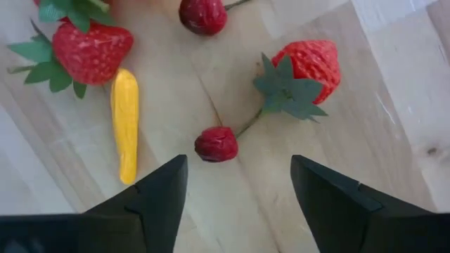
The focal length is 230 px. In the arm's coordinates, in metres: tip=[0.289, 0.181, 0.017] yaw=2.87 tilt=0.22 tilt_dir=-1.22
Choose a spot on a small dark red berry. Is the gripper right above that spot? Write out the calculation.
Small dark red berry: at (216, 143)
Going straight down, the gripper lands at: (247, 149)
Offset right in the image ≈ -0.016 m
Offset up in the image ≈ 0.008 m
Image right, in the arm's axes = (cos(yaw), sin(yaw)) = (cos(2.87), sin(2.87)) = (-0.963, 0.268)
Image up, in the arm's axes = (-sin(yaw), cos(yaw)) = (-0.268, -0.963)
Move = offset right × image right + offset up × image up = -0.016 × (-0.963, 0.268) + 0.008 × (-0.268, -0.963) = (0.013, -0.012) m
Target = tip + move = (0.289, 0.181) + (0.013, -0.012) = (0.302, 0.169) m
Length of the move = √(0.013² + (-0.012)²) = 0.018 m
Lined up (within 0.02 m)? 0.018 < 0.02, so yes
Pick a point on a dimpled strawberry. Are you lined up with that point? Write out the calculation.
Dimpled strawberry: at (303, 67)
Going straight down, the gripper lands at: (247, 149)
Offset right in the image ≈ 0.023 m
Offset up in the image ≈ 0.045 m
Image right, in the arm's axes = (cos(yaw), sin(yaw)) = (cos(2.87), sin(2.87)) = (-0.963, 0.268)
Image up, in the arm's axes = (-sin(yaw), cos(yaw)) = (-0.268, -0.963)
Move = offset right × image right + offset up × image up = 0.023 × (-0.963, 0.268) + 0.045 × (-0.268, -0.963) = (-0.034, -0.037) m
Target = tip + move = (0.289, 0.181) + (-0.034, -0.037) = (0.255, 0.144) m
Length of the move = √((-0.034)² + (-0.037)²) = 0.050 m
Lined up (within 0.02 m)? 0.050 ≥ 0.02, so no
